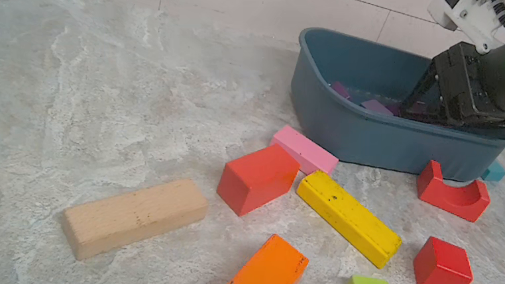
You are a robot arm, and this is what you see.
how wide the plain wooden block near (105, 224) is (centimetres)? Answer: 3.1 cm
Quick question, how long is the plain wooden block near (105, 224) (centimetres)? Answer: 9.2 cm
What distance separates the plain wooden block near (105, 224) from the camera (centimetres)? Answer: 28.1 cm
